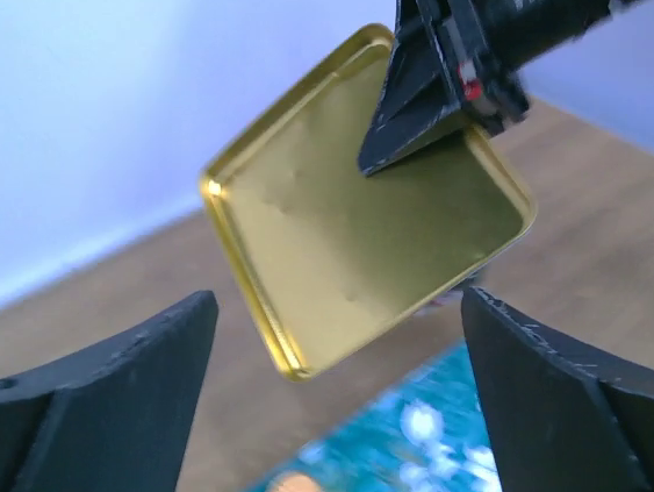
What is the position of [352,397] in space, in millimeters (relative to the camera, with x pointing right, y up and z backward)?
(27, -157, -469)

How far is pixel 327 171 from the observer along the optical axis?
30.5 cm

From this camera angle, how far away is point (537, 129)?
71.1 cm

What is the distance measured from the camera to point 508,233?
23.0 centimetres

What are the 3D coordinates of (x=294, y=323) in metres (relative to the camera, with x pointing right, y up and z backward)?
(-0.020, -0.050, -0.290)

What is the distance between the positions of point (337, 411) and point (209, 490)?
0.141m

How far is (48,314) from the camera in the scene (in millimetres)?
629

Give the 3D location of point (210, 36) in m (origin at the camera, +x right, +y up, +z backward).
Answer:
(-0.154, 0.277, -0.605)

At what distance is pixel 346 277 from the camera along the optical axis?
27.9 cm

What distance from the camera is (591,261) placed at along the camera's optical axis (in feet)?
1.737

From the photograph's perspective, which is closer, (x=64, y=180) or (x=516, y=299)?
(x=516, y=299)

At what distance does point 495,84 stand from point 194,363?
0.199 meters

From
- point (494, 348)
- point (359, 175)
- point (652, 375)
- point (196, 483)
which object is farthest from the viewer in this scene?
point (196, 483)

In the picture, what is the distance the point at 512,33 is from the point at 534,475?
208mm

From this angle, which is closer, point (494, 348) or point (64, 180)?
point (494, 348)

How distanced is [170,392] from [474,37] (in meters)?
0.203

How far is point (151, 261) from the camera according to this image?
664 millimetres

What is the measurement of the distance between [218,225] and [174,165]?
0.398 metres

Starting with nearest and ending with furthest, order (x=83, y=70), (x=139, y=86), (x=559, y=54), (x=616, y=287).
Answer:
(x=616, y=287)
(x=83, y=70)
(x=139, y=86)
(x=559, y=54)

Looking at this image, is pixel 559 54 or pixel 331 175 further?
pixel 559 54

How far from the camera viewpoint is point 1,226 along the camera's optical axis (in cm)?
61.3

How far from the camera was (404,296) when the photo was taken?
25.4 centimetres

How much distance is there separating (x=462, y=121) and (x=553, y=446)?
7.68 inches
